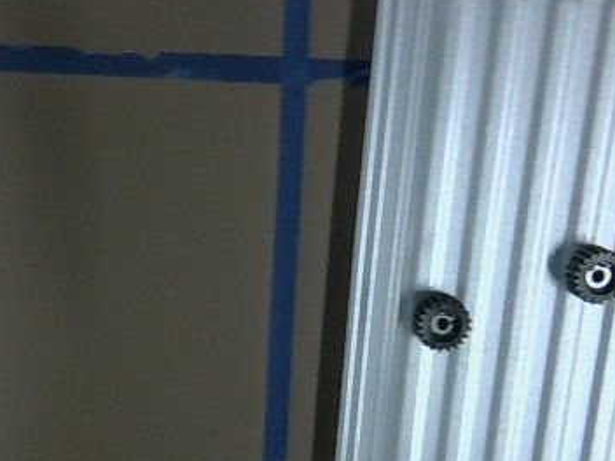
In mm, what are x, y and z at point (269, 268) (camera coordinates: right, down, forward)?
(-15, 15, 322)

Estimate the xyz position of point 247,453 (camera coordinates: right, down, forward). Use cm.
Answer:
(-2.5, 9.4, 33.5)

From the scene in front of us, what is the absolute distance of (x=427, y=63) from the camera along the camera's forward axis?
1.018 ft

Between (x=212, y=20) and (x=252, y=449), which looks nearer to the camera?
(x=212, y=20)

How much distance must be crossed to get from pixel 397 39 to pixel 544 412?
0.531ft

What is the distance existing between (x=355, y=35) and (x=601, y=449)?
197 mm

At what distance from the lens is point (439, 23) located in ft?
1.011

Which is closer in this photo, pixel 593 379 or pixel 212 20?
pixel 212 20

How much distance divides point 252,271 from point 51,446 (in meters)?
0.115

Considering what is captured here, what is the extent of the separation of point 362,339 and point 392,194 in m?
0.059

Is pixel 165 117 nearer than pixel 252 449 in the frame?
Yes

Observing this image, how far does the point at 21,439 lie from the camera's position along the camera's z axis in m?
0.332

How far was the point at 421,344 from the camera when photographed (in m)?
0.326

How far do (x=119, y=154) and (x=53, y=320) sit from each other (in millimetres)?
73

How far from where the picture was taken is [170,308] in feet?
1.064

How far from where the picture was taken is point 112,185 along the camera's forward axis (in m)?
0.316

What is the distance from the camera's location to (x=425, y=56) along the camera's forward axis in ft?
1.017

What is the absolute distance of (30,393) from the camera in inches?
12.97

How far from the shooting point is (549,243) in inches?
12.66

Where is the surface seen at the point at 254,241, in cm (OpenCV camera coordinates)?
(-2.1, 0.5, 32.1)

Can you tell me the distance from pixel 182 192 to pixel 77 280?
0.183 ft
